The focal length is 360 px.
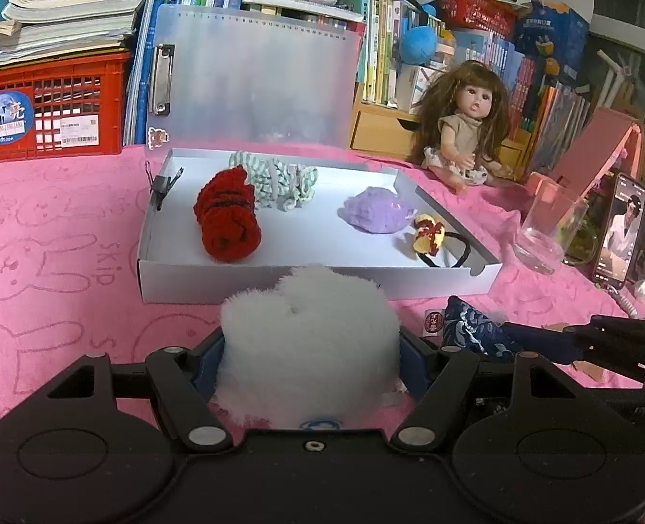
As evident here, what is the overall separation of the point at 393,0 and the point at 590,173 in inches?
18.33

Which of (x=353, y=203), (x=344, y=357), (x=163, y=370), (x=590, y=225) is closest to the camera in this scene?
(x=163, y=370)

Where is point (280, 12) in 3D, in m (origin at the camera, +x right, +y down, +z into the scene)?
(-0.063, -0.390, 0.457)

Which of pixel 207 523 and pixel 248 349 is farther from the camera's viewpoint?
pixel 248 349

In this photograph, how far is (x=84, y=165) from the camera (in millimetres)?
376

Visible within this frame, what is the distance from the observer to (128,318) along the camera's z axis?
205 mm

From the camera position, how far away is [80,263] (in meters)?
0.23

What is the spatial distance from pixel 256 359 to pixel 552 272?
416mm

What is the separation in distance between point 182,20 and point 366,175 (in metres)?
0.34

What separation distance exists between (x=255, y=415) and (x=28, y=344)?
0.16 m

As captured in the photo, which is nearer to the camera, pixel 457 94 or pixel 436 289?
pixel 436 289

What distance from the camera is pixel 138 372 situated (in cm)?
8.5

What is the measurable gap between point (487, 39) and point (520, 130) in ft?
0.86

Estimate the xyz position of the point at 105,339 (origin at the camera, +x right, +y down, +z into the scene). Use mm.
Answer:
(-132, 49, 185)

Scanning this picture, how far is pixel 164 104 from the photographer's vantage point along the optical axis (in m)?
0.41

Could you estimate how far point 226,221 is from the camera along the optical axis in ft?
0.86

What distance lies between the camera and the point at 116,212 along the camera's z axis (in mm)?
299

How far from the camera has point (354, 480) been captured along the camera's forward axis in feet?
0.17

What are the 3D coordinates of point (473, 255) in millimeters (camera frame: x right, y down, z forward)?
(150, -5, 334)

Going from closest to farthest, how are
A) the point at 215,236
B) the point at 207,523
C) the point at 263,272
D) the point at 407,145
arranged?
the point at 207,523 < the point at 263,272 < the point at 215,236 < the point at 407,145

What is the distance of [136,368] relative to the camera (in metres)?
0.09

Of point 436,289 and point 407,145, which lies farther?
point 407,145

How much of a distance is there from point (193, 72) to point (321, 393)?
466 millimetres
